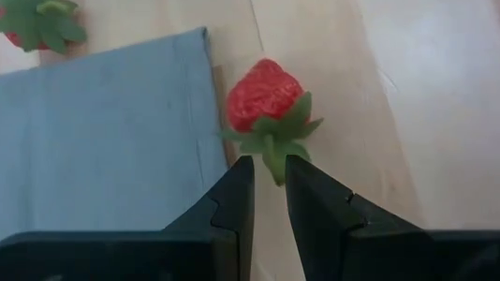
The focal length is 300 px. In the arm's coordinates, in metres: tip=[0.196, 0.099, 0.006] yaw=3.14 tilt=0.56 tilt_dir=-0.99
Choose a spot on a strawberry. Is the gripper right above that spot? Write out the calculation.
Strawberry: at (264, 93)
Spot straight below the gripper: (270, 165)
Error right in the picture ≈ 0.000 m
Error up in the picture ≈ 0.025 m
Picture right, in the arm's axes = (cos(yaw), sin(yaw)) = (cos(3.14), sin(3.14)) = (-1.000, 0.002)
Picture up, in the arm's axes = (-sin(yaw), cos(yaw)) = (-0.002, -1.000)
Move = error right * picture right + error up * picture up = 0.000 * (-1.000, 0.002) + 0.025 * (-0.002, -1.000) = (0.000, -0.025) m
New position = tip + move = (0.196, 0.099) + (0.000, -0.025) = (0.196, 0.074) m
Distance to move = sqrt(0.000^2 + (-0.025)^2) = 0.025 m
Lined up (within 0.02 m)? 0.025 >= 0.02, so no
